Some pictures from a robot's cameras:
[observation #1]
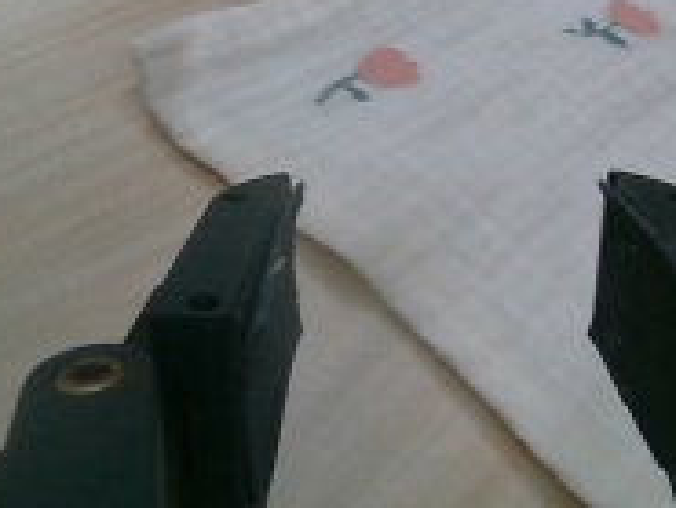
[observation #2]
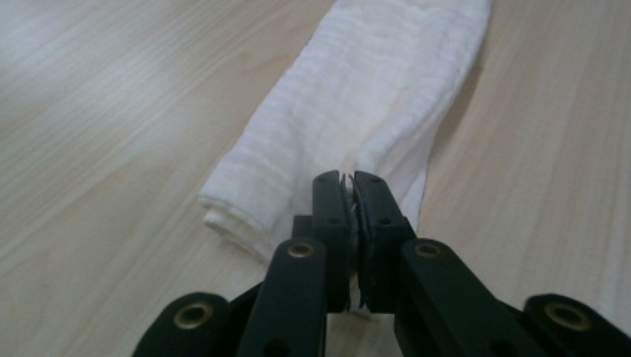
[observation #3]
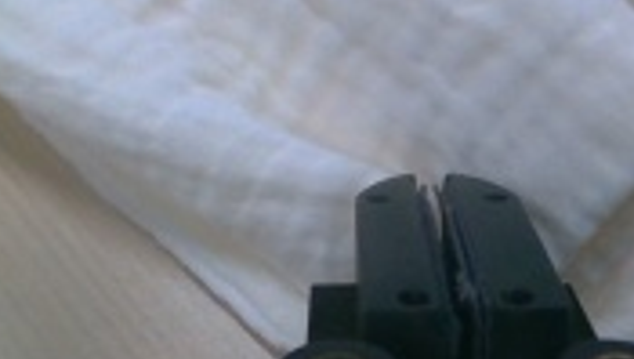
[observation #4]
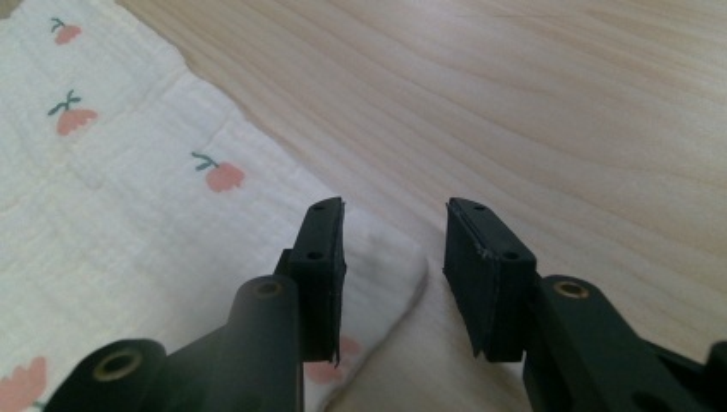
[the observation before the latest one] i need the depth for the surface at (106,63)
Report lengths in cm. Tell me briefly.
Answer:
It's about 12.8 centimeters away.
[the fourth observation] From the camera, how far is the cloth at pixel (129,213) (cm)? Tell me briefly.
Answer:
I'd say 13.8 centimeters.
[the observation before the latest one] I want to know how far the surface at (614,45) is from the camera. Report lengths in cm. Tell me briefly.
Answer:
Maybe 10.0 centimeters.
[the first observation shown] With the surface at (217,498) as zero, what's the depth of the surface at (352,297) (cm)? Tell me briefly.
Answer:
Roughly 8.3 centimeters farther from the camera.
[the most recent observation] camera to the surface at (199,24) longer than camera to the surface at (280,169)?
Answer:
yes
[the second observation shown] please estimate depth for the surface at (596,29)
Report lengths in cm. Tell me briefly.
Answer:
It's about 16.8 centimeters away.
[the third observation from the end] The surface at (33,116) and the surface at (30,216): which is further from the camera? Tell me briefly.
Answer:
It's the surface at (33,116).
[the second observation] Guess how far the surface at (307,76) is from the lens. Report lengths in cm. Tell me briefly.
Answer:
Maybe 14.5 centimeters.
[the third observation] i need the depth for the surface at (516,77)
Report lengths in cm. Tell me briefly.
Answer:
I'd say 10.6 centimeters.
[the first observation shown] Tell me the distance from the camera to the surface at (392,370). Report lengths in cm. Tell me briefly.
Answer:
It's about 15.6 centimeters away.
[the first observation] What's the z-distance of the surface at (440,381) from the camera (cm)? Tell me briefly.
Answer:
Looks like 15.7 centimeters.
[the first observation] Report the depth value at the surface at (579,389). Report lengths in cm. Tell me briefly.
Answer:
I'd say 16.0 centimeters.
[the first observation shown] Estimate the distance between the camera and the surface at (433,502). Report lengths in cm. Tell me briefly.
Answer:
14.5 centimeters from the camera.
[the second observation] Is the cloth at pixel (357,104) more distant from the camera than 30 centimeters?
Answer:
no
